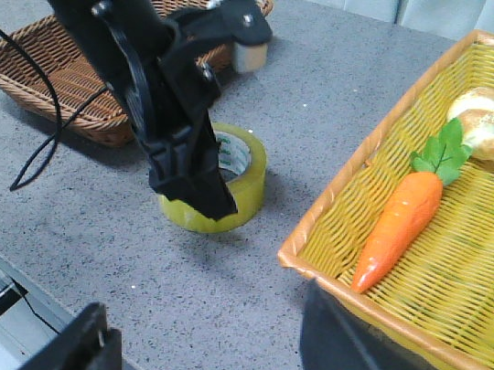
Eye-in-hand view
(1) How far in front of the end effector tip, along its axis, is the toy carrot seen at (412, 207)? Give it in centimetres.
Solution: 26.6 centimetres
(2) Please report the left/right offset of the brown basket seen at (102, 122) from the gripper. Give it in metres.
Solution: 0.100 metres left
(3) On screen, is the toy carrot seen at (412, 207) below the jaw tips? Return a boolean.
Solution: false
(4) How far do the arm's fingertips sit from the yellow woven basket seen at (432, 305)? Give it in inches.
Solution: 12.2 inches
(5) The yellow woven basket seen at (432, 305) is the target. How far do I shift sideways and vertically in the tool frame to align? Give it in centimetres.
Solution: 18.2 centimetres right / 12.9 centimetres down
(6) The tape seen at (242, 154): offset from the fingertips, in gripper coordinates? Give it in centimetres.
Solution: 3.9 centimetres right / 3.7 centimetres down / 34.4 centimetres forward
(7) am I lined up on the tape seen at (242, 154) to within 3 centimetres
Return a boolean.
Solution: false
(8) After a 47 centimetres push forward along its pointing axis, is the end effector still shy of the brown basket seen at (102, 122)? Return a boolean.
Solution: false
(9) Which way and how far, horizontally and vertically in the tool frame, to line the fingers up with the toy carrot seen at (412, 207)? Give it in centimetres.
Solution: 17.7 centimetres right / 6.4 centimetres down
